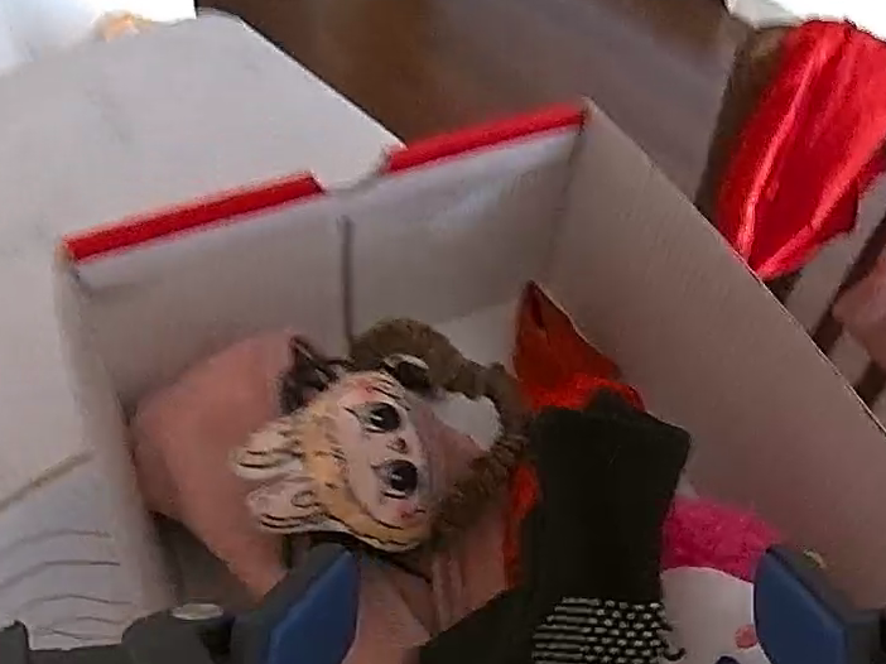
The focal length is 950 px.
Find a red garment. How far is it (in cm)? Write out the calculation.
Pixel: (808, 154)
Endpoints: (752, 114), (871, 184)
Size in the image = √((871 − 752)² + (184 − 114)²) = 138 px
Physical size ≈ 9.7 cm
Depth = focal length × physical size / size in the image = 950 × 9.7 / 138 = 66.8 cm
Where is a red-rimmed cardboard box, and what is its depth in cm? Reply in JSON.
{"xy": [549, 200], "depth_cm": 39.8}
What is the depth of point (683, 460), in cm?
25.7
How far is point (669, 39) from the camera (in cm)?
200.3
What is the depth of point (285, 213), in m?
0.323
